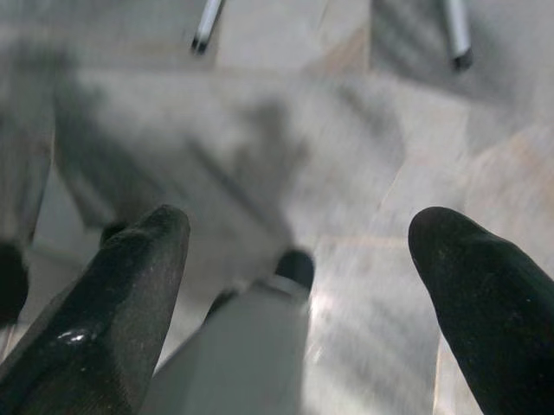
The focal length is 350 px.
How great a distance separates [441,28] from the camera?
66.7cm

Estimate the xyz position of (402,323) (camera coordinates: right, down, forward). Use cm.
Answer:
(22.2, 21.2, 61.2)

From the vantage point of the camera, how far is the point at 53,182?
2.246 ft

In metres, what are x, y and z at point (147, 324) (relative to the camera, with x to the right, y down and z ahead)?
(-0.025, 0.024, 0.069)

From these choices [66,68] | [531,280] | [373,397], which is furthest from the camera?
[66,68]

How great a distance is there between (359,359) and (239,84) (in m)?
0.546

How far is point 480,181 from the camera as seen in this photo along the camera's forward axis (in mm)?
642

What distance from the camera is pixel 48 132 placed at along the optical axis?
2.327 feet

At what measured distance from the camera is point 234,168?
65.8 centimetres

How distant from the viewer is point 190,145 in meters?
0.670

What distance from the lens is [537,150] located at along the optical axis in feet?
2.116

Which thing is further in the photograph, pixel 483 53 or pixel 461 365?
pixel 483 53

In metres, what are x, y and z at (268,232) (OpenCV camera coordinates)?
(-0.010, 0.054, 0.642)

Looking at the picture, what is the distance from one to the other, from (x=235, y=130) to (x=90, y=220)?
32.3 centimetres

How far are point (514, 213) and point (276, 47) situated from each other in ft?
1.761

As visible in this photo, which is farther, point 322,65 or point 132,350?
point 322,65

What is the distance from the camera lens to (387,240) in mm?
629

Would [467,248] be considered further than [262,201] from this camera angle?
No

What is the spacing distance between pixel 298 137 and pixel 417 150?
220 mm

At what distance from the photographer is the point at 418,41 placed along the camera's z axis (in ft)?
2.187

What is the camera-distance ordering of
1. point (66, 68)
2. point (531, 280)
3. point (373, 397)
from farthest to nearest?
point (66, 68) → point (373, 397) → point (531, 280)

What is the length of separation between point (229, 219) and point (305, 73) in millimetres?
309
